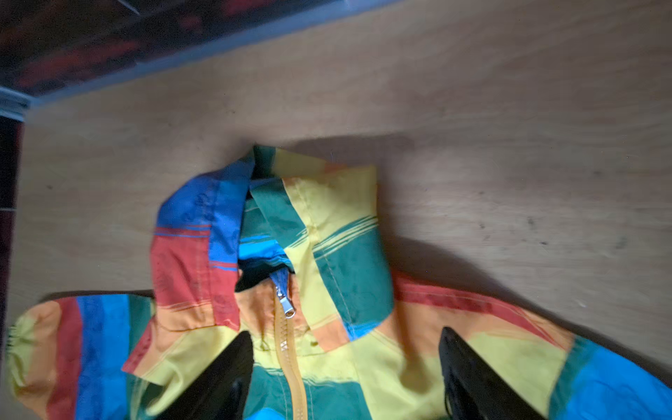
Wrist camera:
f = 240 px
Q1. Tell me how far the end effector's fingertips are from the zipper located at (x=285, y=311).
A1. approx. 10.1 cm

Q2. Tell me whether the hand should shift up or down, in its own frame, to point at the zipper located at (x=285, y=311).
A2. down

